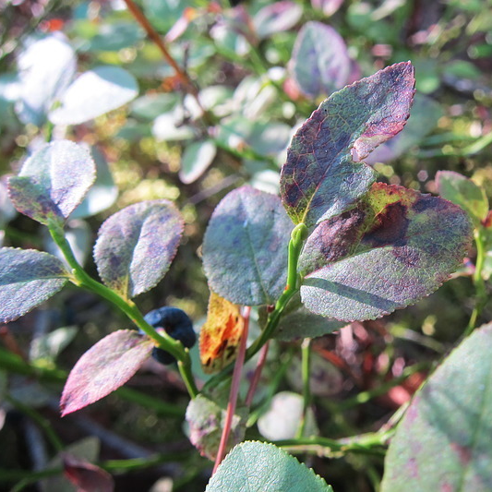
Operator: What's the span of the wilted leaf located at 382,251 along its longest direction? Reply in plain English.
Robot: Best guess, 2.1 cm.
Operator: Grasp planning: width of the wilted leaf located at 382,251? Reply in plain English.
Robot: 1.3 cm wide.
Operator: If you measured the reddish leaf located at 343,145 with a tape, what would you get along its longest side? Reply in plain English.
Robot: Roughly 2.1 cm at its longest.
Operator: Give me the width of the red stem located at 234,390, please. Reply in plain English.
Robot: I'd estimate 0.1 cm.
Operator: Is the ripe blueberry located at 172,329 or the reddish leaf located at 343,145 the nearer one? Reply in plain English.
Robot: The reddish leaf.
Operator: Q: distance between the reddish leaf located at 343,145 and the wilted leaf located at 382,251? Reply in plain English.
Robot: Just about 1.3 cm.
